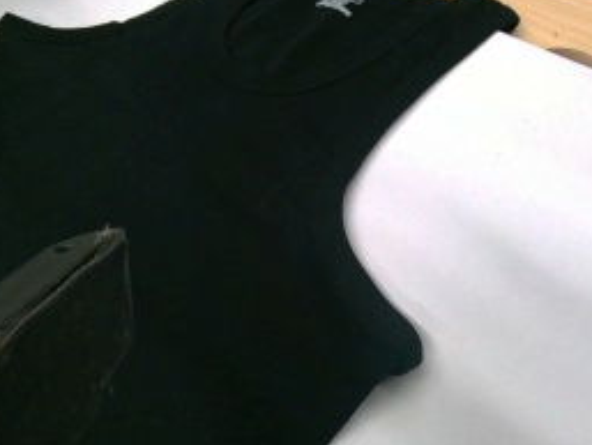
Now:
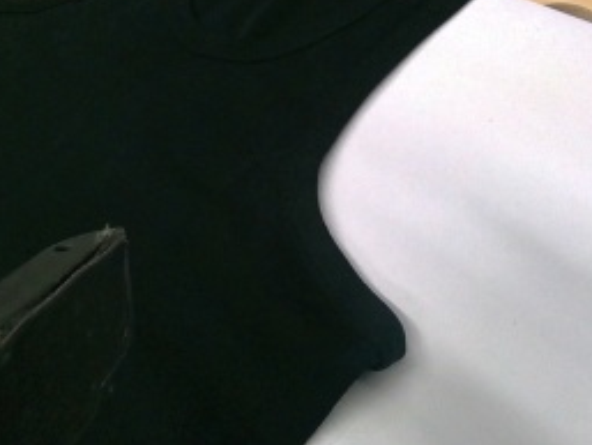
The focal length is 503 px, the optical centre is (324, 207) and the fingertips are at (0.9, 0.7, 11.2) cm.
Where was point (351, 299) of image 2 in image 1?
[373, 312]
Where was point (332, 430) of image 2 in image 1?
[356, 428]
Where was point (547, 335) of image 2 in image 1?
[549, 348]
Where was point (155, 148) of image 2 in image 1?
[193, 171]
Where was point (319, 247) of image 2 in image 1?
[344, 265]
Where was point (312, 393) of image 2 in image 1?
[338, 394]
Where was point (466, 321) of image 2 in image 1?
[475, 334]
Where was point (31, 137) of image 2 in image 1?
[78, 158]
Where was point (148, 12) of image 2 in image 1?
[185, 46]
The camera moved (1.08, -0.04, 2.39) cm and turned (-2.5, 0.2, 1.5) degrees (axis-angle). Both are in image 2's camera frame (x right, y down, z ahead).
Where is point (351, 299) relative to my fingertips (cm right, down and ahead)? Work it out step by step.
In image 1: (373, 312)
Lens distortion: small
Corrected for the turn = (373, 312) rotated by (2.5, -0.2, -1.5) degrees = (373, 288)
Parallax in x = 373 - 351 = 22 px
Pixels from centre = 373 - 324 = 49 px
Depth = (focal length * move right - pixels from centre * move ahead) / parallax = (503 * 1.08 - 49 * 2.39) / 22 = (543.24 - 117.11) / 22 = 426.13 / 22 = 19.4 cm
Right of the camera = (x - centre x) * depth / focal length = (351 - 324) * 19.4 / 503 = 1.0 cm
Down from the camera = (y - centre y) * depth / focal length = (299 - 207) * 19.4 / 503 = 3.5 cm
From the fingertips = (right, down, depth) - fingertips = (1.0, 3.5, 19.4) - (0.9, 0.7, 11.2) = (0.1, 2.8, 8.2) cm
Between the fingers? no
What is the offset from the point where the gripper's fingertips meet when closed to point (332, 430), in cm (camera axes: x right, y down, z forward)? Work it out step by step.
In image 1: (356, 428)
Lens distortion: small
Corrected for the turn = (356, 428) rotated by (2.5, -0.2, -1.5) degrees = (359, 401)
Parallax in y = 401 - 430 = -29 px
Pixels from centre = 401 - 207 = 194 px
Depth = (focal length * move down - pixels from centre * move ahead) / parallax = (503 * (-0.04) - 194 * 2.39) / (-29) = (-20.12 - 463.66) / (-29) = -483.78 / (-29) = 16.7 cm
Right of the camera = (x - centre x) * depth / focal length = (332 - 324) * 16.7 / 503 = 0.3 cm
Down from the camera = (y - centre y) * depth / focal length = (430 - 207) * 16.7 / 503 = 7.4 cm
From the fingertips = (right, down, depth) - fingertips = (0.3, 7.4, 16.7) - (0.9, 0.7, 11.2) = (-0.6, 6.7, 5.5) cm
Between the fingers? no
